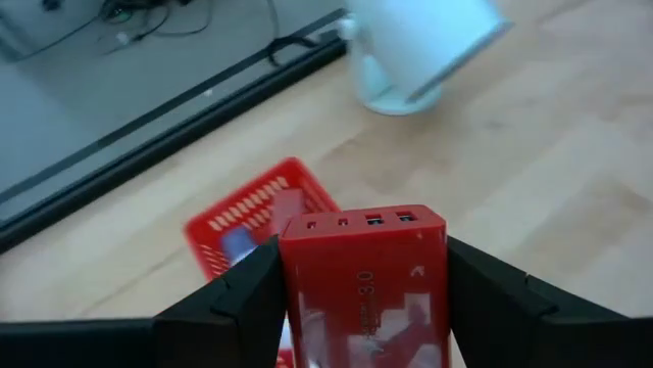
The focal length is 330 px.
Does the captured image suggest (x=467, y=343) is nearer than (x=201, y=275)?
Yes

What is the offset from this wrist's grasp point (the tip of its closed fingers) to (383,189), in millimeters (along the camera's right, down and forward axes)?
(43, -17, 219)

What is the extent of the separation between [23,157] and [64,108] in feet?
1.026

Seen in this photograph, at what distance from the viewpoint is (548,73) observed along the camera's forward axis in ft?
1.231

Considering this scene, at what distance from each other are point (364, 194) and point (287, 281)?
245 millimetres

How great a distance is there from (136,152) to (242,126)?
0.122 meters

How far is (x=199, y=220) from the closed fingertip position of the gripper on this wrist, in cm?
20.1

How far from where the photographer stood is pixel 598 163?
0.316m

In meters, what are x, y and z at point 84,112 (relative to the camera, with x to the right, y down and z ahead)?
(-1.248, -0.379, 1.664)

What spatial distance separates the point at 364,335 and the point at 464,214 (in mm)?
247

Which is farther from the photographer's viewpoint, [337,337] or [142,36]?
[142,36]

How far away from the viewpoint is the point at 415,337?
8.9 cm

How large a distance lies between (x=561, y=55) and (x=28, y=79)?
2494mm

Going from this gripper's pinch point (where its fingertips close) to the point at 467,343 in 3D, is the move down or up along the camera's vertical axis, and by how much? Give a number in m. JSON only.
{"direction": "down", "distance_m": 0.021}

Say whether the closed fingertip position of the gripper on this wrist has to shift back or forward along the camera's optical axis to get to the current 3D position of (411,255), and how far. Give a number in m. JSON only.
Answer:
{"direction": "back", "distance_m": 0.023}

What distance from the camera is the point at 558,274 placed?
0.896 feet

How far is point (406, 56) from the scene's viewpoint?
0.275m

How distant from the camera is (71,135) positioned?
1.598 metres

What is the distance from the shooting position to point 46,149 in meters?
1.569

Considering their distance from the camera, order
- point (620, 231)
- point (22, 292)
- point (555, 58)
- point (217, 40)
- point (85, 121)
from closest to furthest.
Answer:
point (620, 231) < point (22, 292) < point (555, 58) < point (85, 121) < point (217, 40)

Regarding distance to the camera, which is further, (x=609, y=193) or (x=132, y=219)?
(x=132, y=219)

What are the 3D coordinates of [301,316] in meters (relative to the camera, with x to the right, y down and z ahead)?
(-0.007, 0.035, 0.089)

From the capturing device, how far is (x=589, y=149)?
0.324 m

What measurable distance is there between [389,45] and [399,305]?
0.247 m

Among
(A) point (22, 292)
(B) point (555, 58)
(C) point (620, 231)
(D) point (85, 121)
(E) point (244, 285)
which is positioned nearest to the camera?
(E) point (244, 285)

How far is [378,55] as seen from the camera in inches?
11.85

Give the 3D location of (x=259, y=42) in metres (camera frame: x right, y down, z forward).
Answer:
(-0.372, -0.776, 1.761)
